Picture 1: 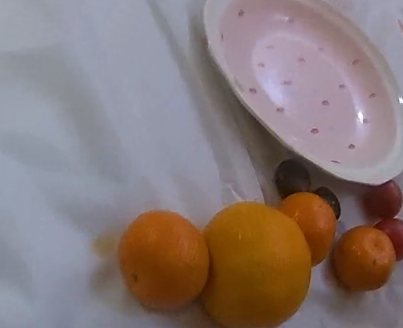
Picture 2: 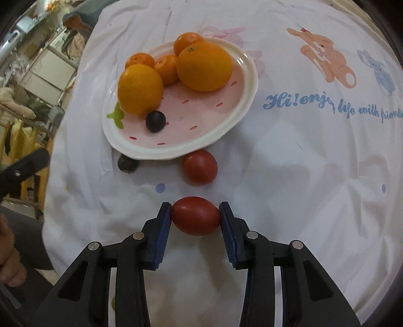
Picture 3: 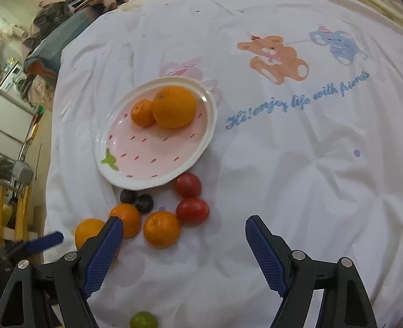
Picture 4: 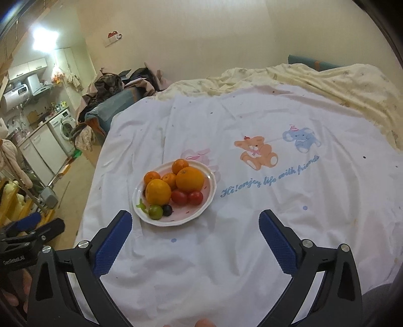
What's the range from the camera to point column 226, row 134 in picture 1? Roughly 0.231 m from the viewpoint.
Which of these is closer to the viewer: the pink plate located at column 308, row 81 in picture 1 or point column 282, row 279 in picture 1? Looks like point column 282, row 279 in picture 1.
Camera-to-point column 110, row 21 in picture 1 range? Roughly 0.230 m from the viewpoint.
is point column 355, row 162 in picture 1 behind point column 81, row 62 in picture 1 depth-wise yes
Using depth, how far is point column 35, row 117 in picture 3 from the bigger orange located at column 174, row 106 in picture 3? Best guess: 2.738 m.
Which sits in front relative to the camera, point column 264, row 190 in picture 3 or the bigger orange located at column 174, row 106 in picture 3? Point column 264, row 190 in picture 3 is the nearer one.
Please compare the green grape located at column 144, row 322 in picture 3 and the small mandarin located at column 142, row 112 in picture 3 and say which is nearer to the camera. The green grape is nearer the lens.
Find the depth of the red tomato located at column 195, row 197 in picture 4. It's roughly 0.316 m from the lens.
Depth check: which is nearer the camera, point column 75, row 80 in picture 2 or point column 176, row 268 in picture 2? It's point column 176, row 268 in picture 2.
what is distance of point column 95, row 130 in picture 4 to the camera Close to 0.520 m.
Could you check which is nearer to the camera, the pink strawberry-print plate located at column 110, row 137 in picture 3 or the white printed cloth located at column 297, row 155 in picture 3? The white printed cloth is nearer the lens.
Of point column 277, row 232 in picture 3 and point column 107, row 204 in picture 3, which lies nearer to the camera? Point column 277, row 232 in picture 3 is in front.
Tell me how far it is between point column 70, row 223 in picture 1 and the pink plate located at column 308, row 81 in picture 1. Estimated: 0.226 m.
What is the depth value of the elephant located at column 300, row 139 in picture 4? 0.374 m or so.
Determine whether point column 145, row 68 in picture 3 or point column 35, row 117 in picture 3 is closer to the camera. It's point column 145, row 68 in picture 3.
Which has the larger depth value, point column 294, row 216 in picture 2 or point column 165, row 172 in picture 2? Point column 165, row 172 in picture 2 is further away.
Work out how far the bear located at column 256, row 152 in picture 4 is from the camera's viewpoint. It's roughly 0.390 m from the lens.
